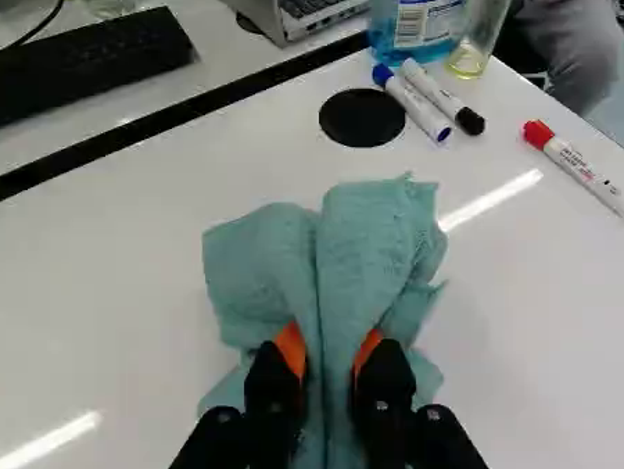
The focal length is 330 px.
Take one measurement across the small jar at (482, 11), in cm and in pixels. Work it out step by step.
True span ≈ 4.1 cm
Edges: (465, 7), (505, 18)
Span in pixels = √((505 - 465)² + (18 - 7)²) = 41 px
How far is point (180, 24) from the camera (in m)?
0.42
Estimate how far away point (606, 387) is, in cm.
22.5
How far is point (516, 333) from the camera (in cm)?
24.3
